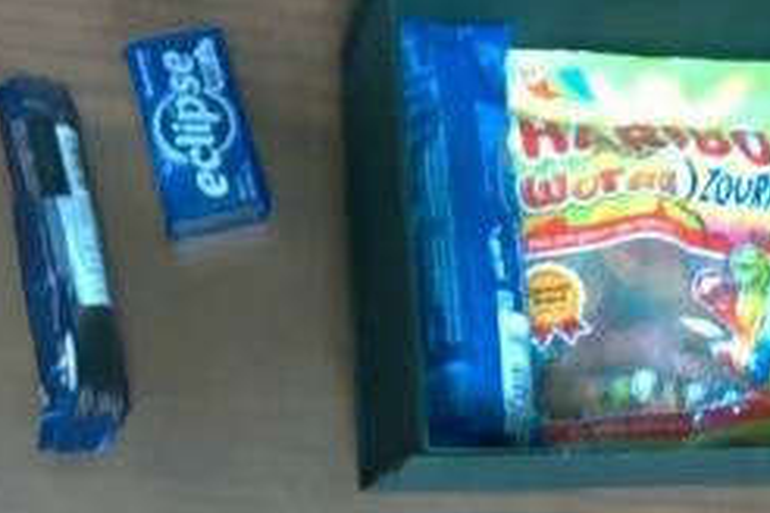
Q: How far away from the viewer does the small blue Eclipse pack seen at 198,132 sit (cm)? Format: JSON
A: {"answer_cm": 38}
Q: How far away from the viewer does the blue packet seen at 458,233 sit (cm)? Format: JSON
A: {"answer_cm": 35}
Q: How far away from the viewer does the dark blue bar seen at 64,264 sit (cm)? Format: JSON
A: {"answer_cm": 35}
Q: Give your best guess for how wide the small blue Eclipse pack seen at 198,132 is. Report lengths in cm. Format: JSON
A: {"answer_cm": 4}
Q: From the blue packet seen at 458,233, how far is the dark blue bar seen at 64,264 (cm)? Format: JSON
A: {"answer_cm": 14}
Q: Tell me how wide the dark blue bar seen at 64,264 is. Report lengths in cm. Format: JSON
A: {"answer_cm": 3}
